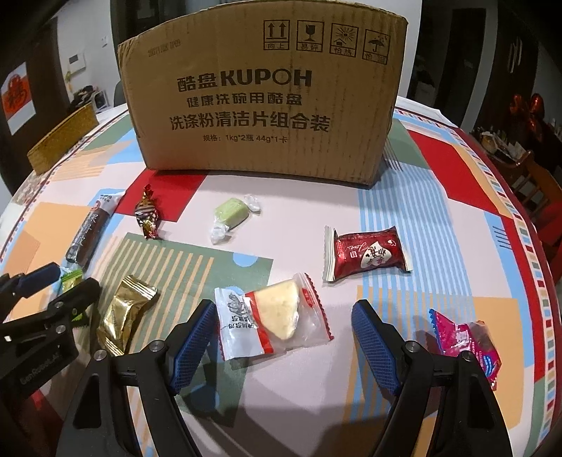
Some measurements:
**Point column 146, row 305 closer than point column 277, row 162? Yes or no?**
yes

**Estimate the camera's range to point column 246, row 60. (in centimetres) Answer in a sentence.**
Point column 246, row 60 sits about 10.8cm away.

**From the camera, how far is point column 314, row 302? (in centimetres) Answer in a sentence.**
Its depth is about 12.1cm.

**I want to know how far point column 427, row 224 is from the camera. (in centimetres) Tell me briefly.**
Roughly 16.2cm.

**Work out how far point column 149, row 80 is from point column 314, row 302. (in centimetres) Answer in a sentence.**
They're about 21.2cm apart.

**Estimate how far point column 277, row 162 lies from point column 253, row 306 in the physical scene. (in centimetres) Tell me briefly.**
Roughly 12.1cm in a straight line.

